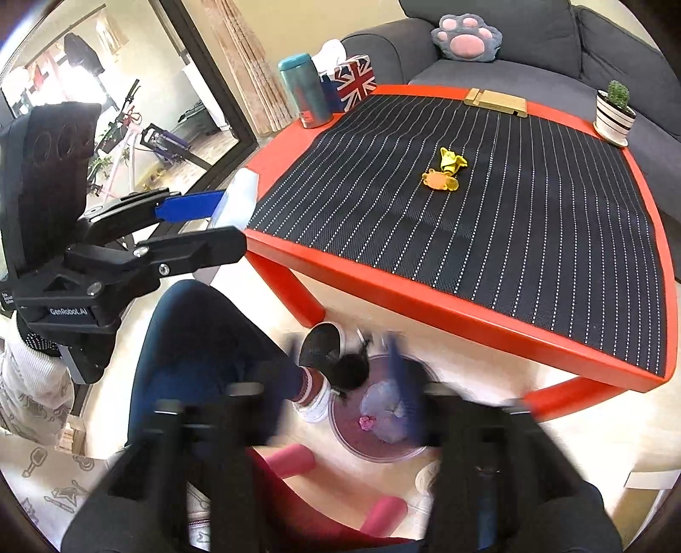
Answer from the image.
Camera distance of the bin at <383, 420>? About 54.4 centimetres.
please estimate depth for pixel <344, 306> It's 77.1 centimetres away.
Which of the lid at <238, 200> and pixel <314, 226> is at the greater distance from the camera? Probably pixel <314, 226>.
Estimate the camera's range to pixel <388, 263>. It's about 24.9 centimetres away.
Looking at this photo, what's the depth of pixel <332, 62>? 44.6 centimetres, roughly.
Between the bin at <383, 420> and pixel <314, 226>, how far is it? About 48.1 centimetres.
